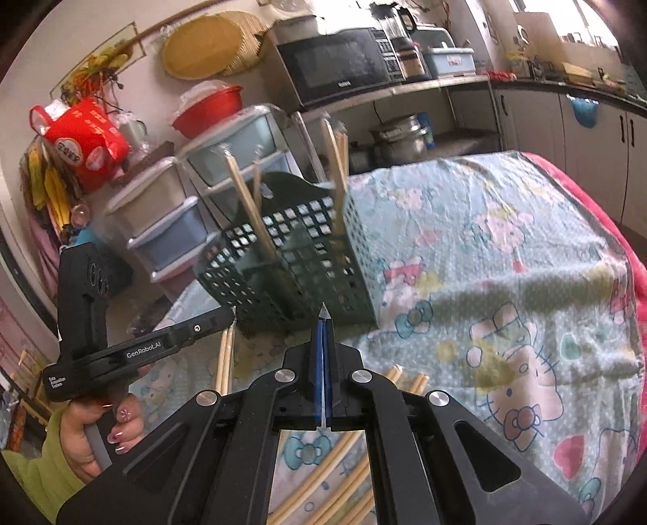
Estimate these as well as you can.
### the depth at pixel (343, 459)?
About 0.142 m

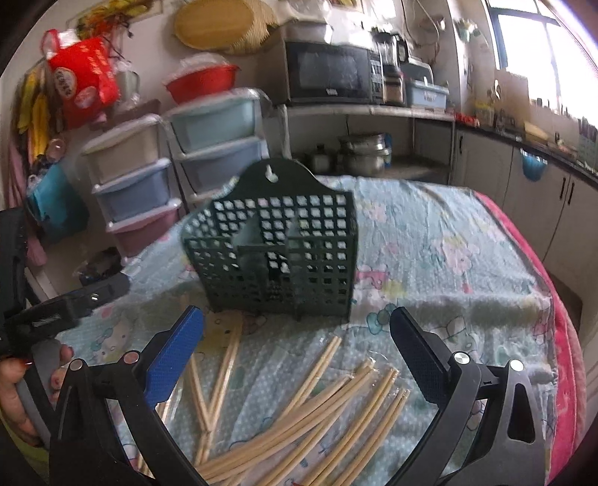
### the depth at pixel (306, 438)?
About 0.135 m

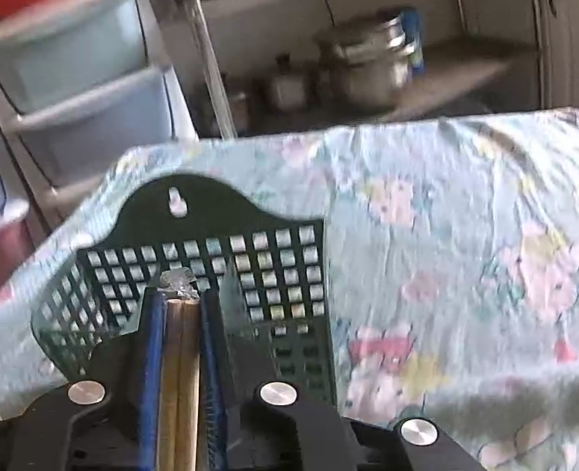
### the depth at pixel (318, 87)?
About 1.147 m

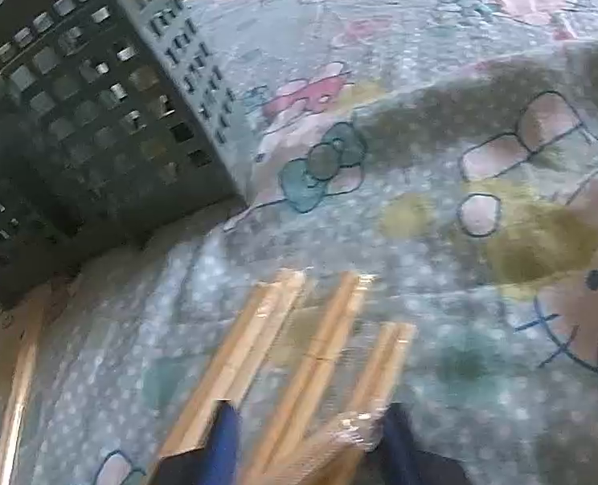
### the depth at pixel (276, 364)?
About 0.146 m

